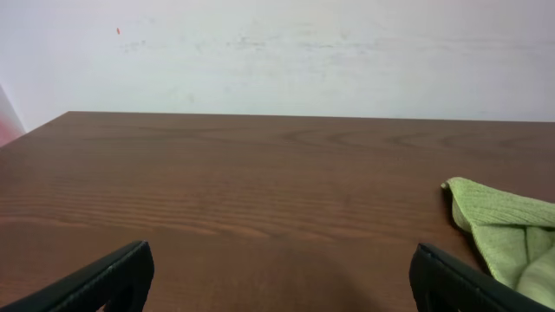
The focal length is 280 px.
Give the along-axis distance from the fingertip plane to the cloth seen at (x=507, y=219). Answer: 20 cm.
How far do I need to slide sideways to line up with the cloth? Answer: Right: 28 cm.
